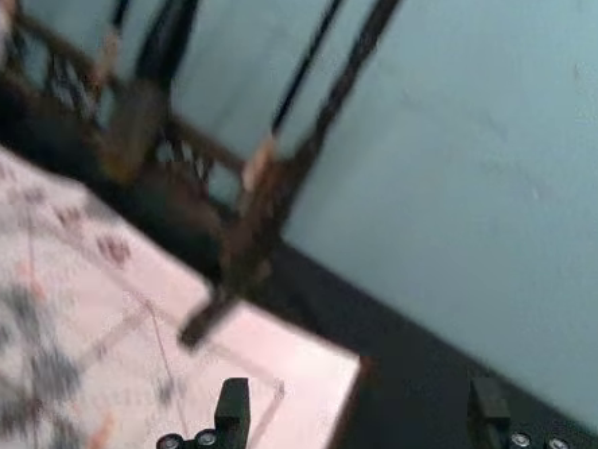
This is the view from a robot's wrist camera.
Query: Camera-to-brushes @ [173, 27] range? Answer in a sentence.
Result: The brushes @ [173, 27] are at a depth of 298 mm.
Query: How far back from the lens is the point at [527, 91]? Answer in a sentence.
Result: In camera coordinates, the point at [527, 91] has a depth of 381 mm.
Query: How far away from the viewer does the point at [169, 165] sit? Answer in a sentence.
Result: Along the camera's viewing axis, the point at [169, 165] is 354 mm out.
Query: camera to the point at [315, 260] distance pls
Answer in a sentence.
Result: The point at [315, 260] is at a depth of 475 mm.
